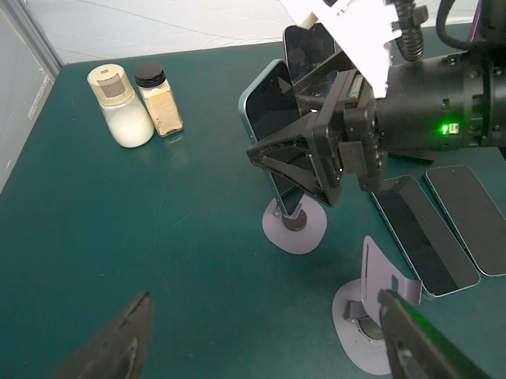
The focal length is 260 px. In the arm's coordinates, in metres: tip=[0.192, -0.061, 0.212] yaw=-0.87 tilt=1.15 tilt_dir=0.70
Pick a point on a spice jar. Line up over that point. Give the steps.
Spice jar: at (123, 110)
Where the gripper would land: (262, 357)
Offset right in the picture ≈ -0.203 m
Offset up in the picture ≈ 0.277 m
Picture right, in the arm's axes = (cos(yaw), sin(yaw)) = (cos(-0.87), sin(-0.87)) = (0.645, -0.764)
Picture up, in the arm's axes = (-sin(yaw), cos(yaw)) = (0.764, 0.645)
Move = offset right · picture right + offset up · picture up = -0.203 · (0.645, -0.764) + 0.277 · (0.764, 0.645) = (0.081, 0.334) m
Goal = tip + move = (0.192, -0.061) + (0.081, 0.334) = (0.273, 0.273) m
Length of the move = √(0.081² + 0.334²) = 0.344 m
Lined up before the move (within 0.02 m)? 0.344 ≥ 0.02, so no
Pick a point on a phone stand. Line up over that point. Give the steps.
Phone stand: at (295, 233)
Where the gripper would land: (262, 357)
Offset right in the picture ≈ 0.045 m
Offset up in the picture ≈ 0.123 m
Picture right, in the arm's axes = (cos(yaw), sin(yaw)) = (cos(-0.87), sin(-0.87)) = (0.645, -0.764)
Picture up, in the arm's axes = (-sin(yaw), cos(yaw)) = (0.764, 0.645)
Move = offset right · picture right + offset up · picture up = 0.045 · (0.645, -0.764) + 0.123 · (0.764, 0.645) = (0.123, 0.045) m
Goal = tip + move = (0.192, -0.061) + (0.123, 0.045) = (0.315, -0.016) m
Length of the move = √(0.123² + 0.045²) = 0.131 m
Lined up before the move (within 0.02 m)? 0.131 ≥ 0.02, so no
